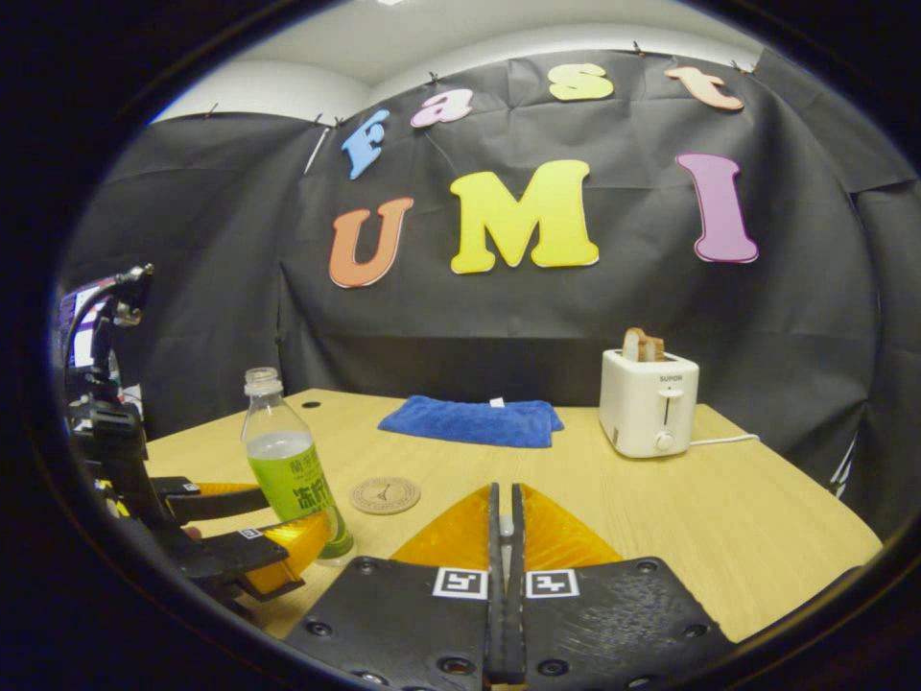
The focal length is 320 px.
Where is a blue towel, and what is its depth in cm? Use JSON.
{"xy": [469, 422], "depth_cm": 61.7}
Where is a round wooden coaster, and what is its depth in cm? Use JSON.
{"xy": [385, 496], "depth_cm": 35.5}
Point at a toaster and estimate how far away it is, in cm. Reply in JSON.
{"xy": [649, 401], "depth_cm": 42.7}
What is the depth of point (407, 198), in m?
0.813
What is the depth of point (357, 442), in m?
0.539
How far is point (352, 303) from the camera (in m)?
0.925
